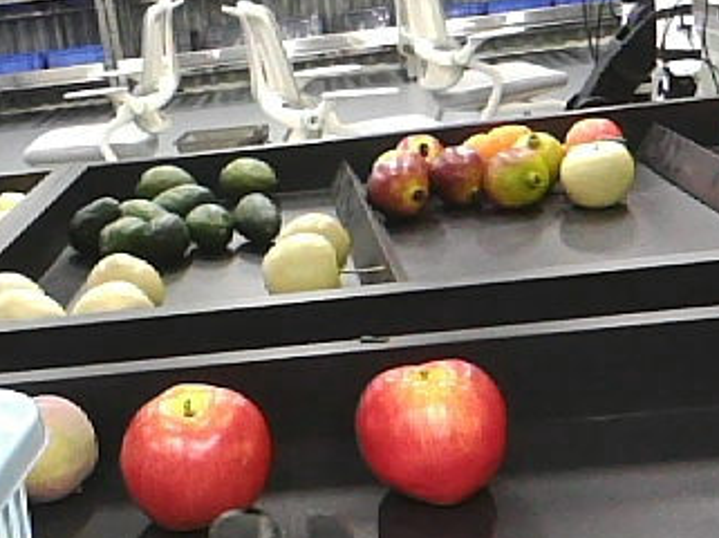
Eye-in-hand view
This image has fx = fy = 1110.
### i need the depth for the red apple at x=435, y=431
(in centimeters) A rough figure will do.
68 cm

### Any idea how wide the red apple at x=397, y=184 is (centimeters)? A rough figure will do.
8 cm

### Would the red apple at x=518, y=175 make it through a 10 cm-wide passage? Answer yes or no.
yes

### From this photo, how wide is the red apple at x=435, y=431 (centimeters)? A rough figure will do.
9 cm

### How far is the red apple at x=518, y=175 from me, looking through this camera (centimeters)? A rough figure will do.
133 cm

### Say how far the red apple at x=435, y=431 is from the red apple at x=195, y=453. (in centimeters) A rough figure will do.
15 cm

